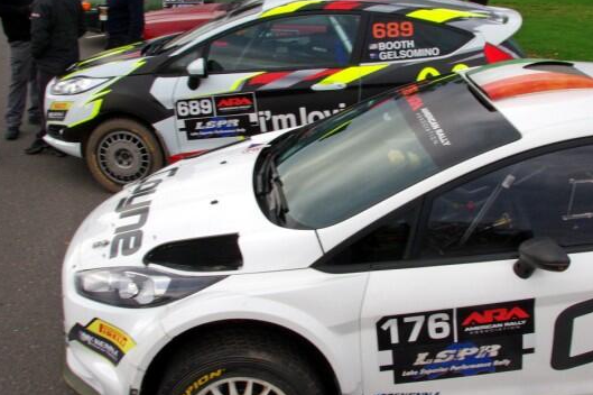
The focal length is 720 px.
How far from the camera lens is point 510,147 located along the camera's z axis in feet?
9.41

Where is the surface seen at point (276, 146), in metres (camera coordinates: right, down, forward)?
(-0.11, -0.28, 4.03)

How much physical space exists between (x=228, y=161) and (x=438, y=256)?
1.52 meters

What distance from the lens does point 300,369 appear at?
2.89 metres

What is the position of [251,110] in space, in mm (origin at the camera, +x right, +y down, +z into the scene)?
(-364, -715, 5997)

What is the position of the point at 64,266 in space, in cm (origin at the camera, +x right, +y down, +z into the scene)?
(-105, 31, 343)

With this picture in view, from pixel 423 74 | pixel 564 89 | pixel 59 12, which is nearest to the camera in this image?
pixel 564 89

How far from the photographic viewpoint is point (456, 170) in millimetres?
2866

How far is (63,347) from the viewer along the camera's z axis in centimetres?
413

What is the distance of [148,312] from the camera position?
294 cm

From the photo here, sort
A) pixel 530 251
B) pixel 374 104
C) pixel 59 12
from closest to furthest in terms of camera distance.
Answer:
pixel 530 251, pixel 374 104, pixel 59 12

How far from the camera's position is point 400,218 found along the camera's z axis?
9.36 ft

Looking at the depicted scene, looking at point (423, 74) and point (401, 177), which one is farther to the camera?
point (423, 74)

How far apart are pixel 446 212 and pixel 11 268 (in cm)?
334

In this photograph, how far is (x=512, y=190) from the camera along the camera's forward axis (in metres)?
2.88

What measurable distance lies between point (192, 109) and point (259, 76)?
0.62 m

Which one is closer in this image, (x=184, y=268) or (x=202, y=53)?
(x=184, y=268)

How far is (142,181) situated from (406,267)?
189cm

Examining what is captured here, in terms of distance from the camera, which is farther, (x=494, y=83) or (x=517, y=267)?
(x=494, y=83)

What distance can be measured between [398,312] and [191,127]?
12.2ft

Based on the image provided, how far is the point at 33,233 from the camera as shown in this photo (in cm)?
561

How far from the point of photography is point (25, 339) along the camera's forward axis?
4.21 m

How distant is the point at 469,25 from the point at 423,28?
42 centimetres
